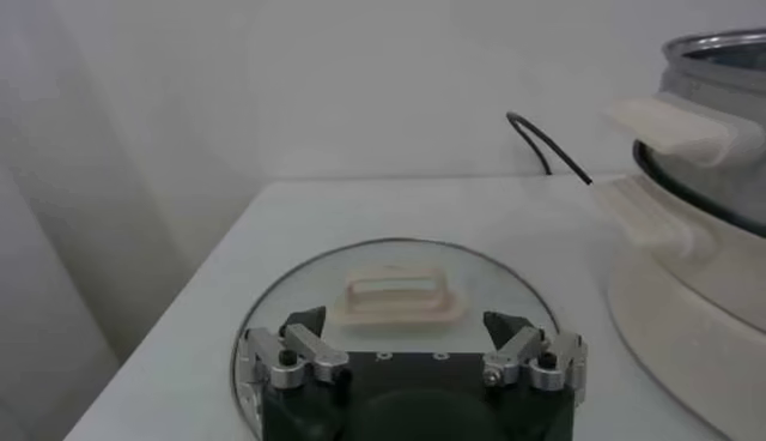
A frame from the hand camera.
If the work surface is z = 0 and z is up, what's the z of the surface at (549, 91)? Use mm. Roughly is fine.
118mm
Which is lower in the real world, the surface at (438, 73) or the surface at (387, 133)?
the surface at (387, 133)
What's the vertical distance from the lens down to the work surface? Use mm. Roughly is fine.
265mm
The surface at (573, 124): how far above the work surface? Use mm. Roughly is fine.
69mm
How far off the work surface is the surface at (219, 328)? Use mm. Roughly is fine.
0mm
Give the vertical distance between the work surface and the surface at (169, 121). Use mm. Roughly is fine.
106mm
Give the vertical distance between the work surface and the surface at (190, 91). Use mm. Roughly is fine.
147mm
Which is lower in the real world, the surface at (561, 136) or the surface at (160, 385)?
the surface at (160, 385)
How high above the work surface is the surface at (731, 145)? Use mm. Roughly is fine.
185mm
